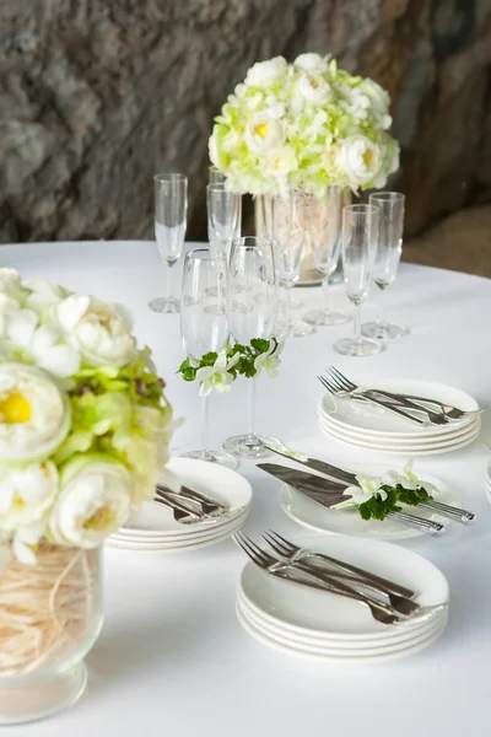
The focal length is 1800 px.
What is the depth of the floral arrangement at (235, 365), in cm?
184.5
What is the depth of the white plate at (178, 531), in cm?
168.9
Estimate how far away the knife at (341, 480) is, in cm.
181.9
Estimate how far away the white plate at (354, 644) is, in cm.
154.2
